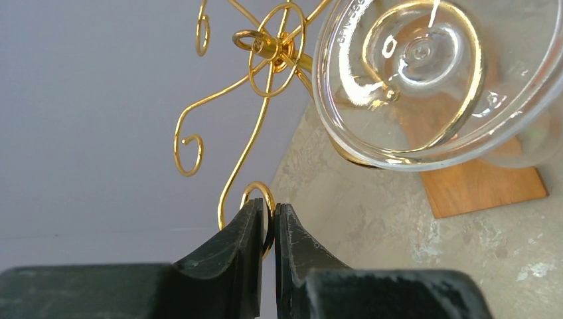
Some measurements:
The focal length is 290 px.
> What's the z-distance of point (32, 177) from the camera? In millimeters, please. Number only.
408
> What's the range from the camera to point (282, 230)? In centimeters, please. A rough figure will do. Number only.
10
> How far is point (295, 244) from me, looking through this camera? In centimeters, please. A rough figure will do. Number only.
9
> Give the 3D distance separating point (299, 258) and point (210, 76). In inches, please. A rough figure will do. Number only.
18
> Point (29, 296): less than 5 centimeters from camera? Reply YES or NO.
YES.
